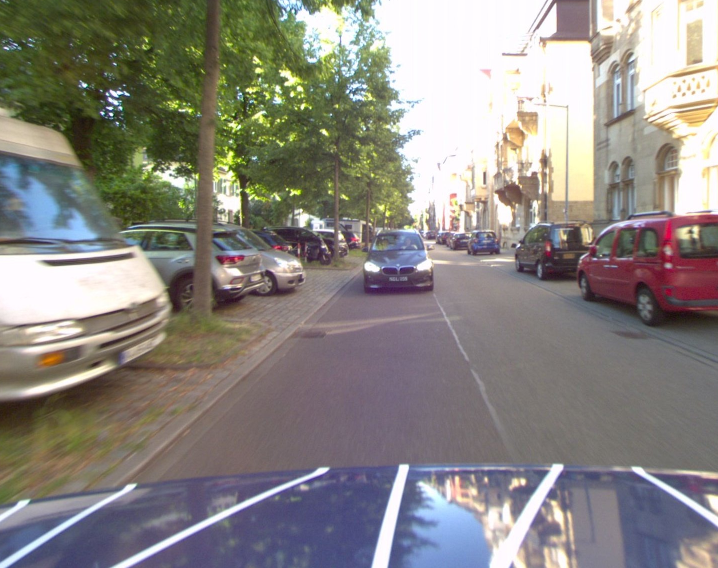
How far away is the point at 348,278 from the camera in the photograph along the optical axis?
15965 mm

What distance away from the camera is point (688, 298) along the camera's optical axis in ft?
20.9

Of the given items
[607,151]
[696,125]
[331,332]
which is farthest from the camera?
[607,151]

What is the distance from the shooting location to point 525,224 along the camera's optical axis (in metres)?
27.2

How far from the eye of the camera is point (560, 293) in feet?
38.1

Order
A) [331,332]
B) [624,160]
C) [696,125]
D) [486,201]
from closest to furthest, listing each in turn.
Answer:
[331,332] → [696,125] → [624,160] → [486,201]

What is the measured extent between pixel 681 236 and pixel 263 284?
299 inches

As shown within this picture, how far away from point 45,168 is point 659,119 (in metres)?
13.0

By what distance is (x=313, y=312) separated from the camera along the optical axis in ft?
32.2

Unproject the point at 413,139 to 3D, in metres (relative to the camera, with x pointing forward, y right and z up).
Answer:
(20.24, 2.66, 6.68)

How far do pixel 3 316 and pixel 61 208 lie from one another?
150 centimetres

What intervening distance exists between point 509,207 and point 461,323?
25.4 meters

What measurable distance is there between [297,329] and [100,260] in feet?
13.3

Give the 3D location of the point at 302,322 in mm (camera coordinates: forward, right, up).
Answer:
(8822, -987, -682)

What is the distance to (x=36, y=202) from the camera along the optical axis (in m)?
4.12

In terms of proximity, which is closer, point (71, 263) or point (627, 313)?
point (71, 263)

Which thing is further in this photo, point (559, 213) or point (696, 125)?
point (559, 213)

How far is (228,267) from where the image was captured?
8.26 meters

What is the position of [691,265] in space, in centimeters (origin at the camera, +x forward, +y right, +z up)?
(642, 508, 28)

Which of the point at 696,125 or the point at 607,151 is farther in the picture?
the point at 607,151

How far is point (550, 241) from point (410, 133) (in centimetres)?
961

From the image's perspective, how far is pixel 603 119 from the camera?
51.6 feet

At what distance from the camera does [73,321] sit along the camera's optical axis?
3695 mm
